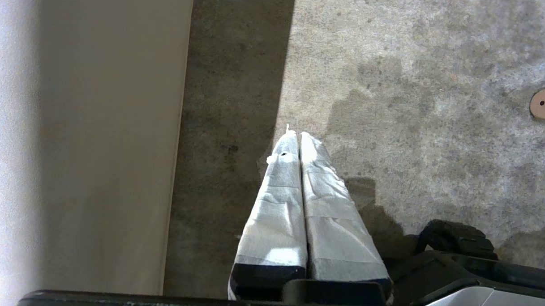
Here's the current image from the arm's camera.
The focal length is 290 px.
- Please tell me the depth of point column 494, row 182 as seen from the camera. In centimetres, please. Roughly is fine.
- Roughly 55 cm from the viewpoint.
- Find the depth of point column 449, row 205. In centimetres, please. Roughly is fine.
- I'd estimate 56 cm.
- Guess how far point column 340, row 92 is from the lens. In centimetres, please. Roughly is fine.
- Approximately 53 cm.
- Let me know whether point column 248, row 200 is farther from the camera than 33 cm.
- yep
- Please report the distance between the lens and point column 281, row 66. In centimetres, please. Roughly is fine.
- I'd say 52 cm.
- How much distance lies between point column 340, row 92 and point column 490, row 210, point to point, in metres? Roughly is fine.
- approx 0.37 m
